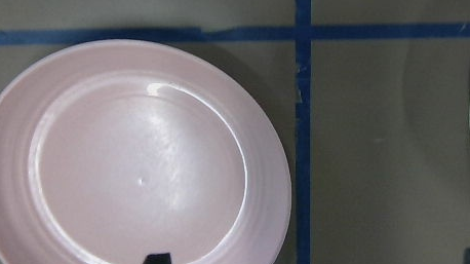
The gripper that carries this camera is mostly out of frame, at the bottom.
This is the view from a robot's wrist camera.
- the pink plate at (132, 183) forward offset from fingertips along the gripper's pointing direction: 146 mm
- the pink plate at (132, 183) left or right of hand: left
